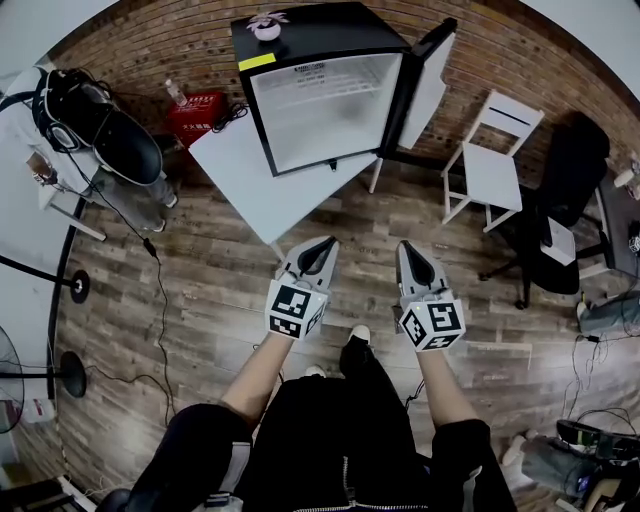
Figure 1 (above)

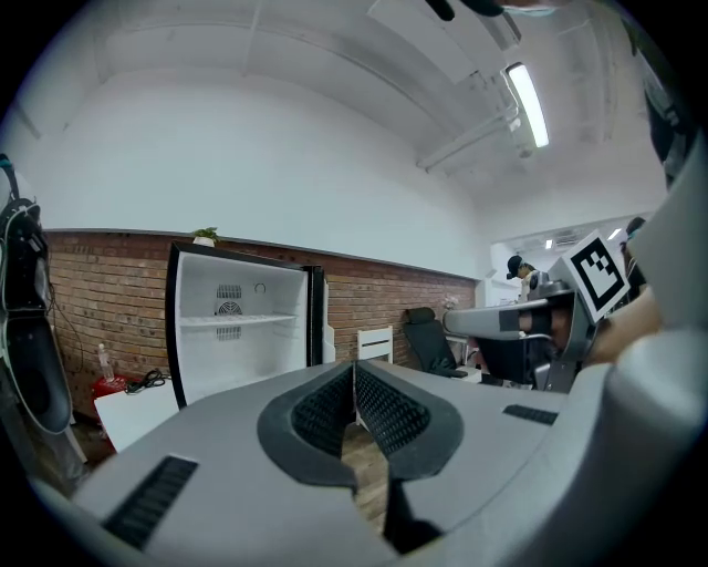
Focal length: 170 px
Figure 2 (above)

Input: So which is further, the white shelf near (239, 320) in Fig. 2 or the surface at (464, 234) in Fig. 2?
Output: The surface at (464, 234) in Fig. 2
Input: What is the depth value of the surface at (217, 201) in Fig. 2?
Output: 0.8 m
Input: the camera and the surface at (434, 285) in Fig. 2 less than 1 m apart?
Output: Nope
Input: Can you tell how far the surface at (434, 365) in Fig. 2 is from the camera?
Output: 1.2 m
